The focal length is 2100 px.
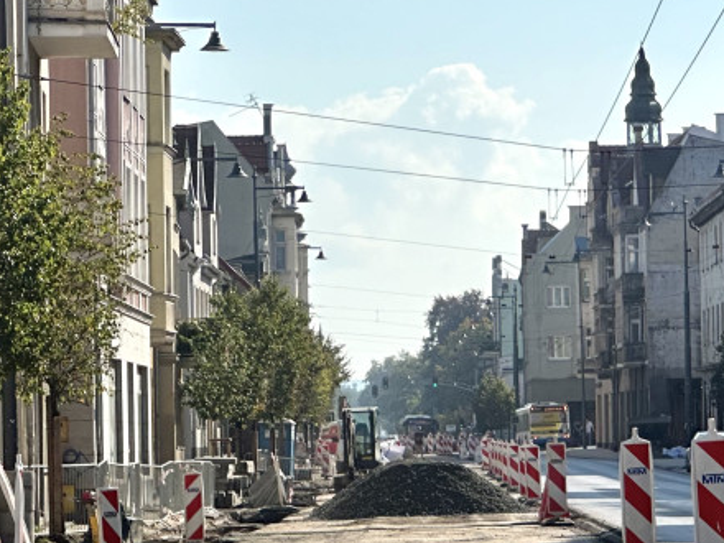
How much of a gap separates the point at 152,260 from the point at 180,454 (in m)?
10.5

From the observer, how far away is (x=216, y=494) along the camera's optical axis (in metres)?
48.1

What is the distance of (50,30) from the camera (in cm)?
4239

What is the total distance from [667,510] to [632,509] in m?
15.6

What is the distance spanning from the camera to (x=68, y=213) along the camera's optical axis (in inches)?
1161

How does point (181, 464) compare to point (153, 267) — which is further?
point (153, 267)

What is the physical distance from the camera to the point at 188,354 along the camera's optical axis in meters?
65.4

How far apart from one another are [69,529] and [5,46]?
25.5ft

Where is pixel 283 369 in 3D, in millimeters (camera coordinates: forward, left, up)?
(67890, 2527, -3164)

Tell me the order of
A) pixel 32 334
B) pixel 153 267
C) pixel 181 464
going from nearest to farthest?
pixel 32 334
pixel 181 464
pixel 153 267

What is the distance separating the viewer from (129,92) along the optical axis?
2270 inches

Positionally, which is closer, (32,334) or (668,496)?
(32,334)

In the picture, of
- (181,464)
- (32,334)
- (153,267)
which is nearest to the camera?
(32,334)

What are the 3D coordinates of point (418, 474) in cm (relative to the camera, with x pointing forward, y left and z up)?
(4358, -118, -421)

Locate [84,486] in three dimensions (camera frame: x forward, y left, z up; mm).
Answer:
(34158, 4527, -3505)

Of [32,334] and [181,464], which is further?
[181,464]

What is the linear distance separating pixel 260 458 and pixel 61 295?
2754 centimetres

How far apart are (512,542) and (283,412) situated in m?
40.8

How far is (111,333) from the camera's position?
3081 centimetres

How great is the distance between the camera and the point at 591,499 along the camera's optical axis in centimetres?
4490

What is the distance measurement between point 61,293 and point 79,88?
20.6 metres

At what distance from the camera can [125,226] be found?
36.5 meters

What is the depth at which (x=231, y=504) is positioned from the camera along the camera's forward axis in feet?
160
